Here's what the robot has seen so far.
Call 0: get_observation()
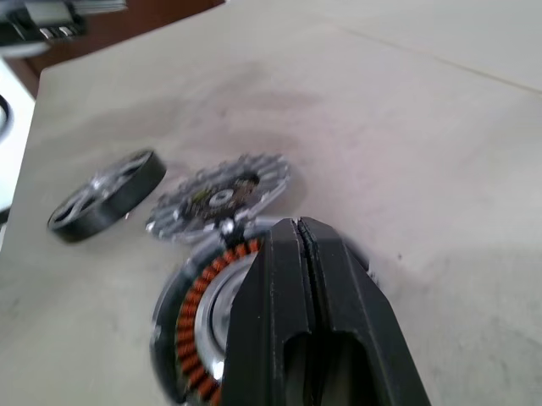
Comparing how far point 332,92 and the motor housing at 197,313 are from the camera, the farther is point 332,92.
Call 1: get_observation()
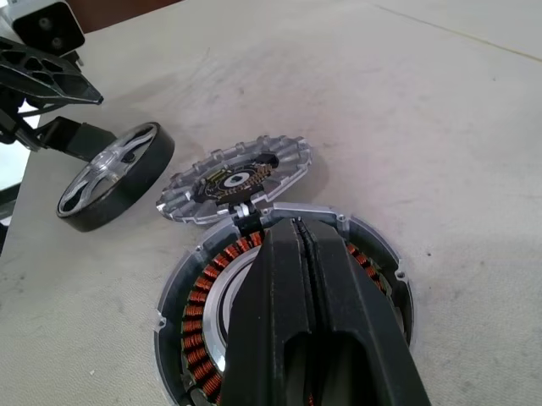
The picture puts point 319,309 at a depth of 6.1 cm.
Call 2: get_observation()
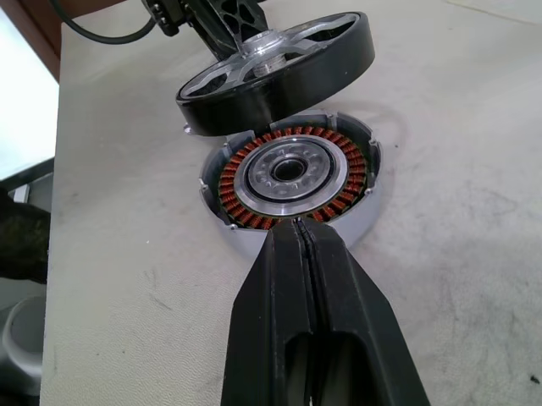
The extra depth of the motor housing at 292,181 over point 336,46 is 4.3 cm.
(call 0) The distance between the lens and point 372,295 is 6.6 cm.
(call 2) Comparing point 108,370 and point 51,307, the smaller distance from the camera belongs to point 108,370.
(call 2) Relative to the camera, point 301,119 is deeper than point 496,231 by 4.5 cm.
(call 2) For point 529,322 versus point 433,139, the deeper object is point 433,139.
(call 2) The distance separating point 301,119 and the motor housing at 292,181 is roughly 4.7 cm.
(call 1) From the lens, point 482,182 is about 15.2 cm away.
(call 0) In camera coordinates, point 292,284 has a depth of 6.5 cm.
